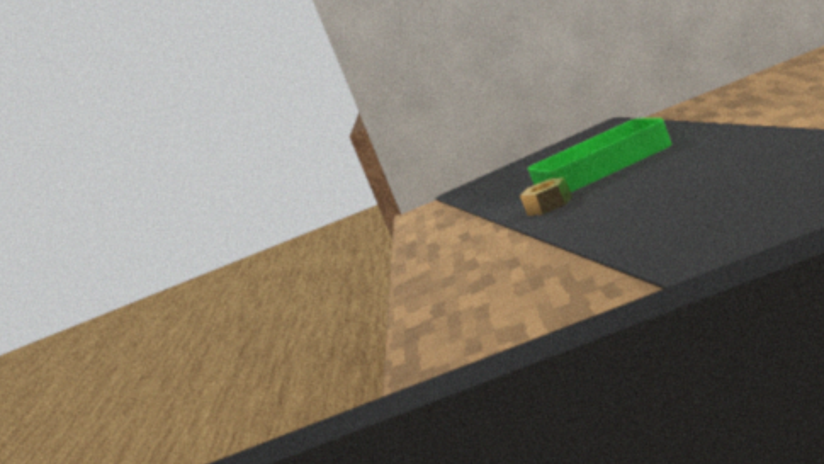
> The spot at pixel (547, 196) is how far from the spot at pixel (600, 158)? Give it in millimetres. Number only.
82
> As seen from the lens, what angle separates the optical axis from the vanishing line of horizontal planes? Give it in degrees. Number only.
11
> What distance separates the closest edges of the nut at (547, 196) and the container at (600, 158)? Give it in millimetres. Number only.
7
